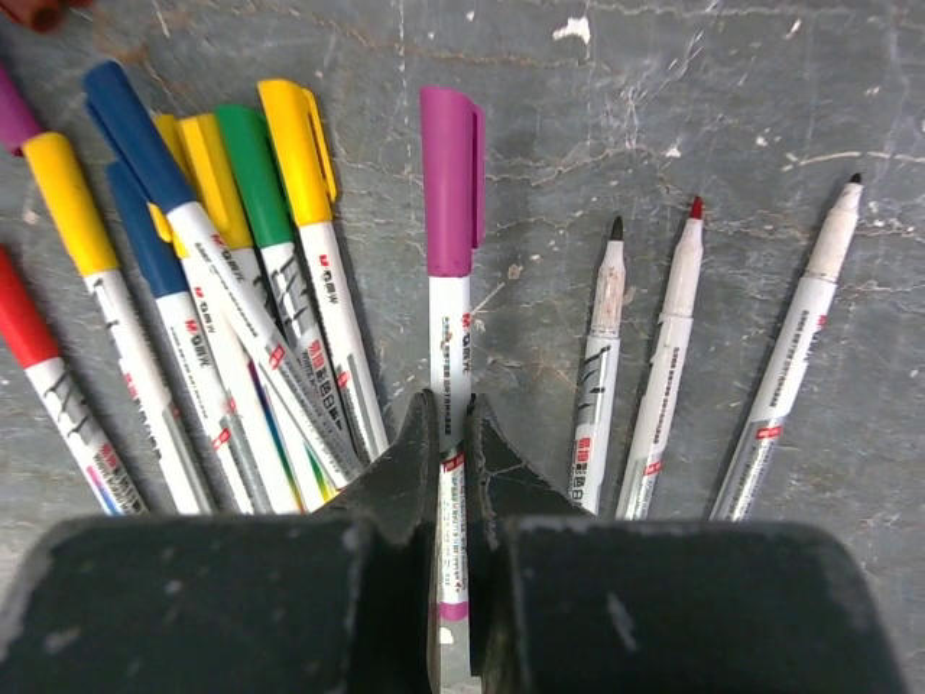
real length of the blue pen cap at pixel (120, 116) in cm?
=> 4.2 centimeters
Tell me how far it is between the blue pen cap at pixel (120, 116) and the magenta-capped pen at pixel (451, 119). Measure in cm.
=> 9.6 centimeters
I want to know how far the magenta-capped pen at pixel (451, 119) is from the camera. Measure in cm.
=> 12.1 centimeters
